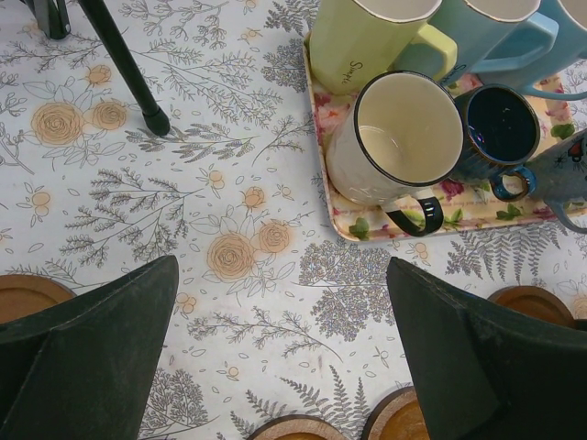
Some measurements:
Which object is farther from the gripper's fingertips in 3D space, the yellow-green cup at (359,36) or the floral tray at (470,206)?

The floral tray.

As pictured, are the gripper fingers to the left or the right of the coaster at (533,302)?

Left.

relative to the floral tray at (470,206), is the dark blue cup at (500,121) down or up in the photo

Up.

